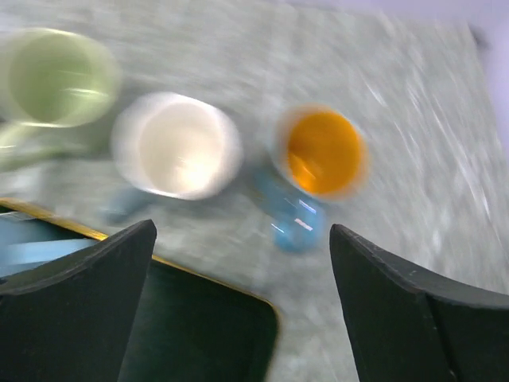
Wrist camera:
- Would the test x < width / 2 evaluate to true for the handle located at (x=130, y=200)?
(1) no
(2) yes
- 2
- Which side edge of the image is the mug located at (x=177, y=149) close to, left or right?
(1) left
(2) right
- 1
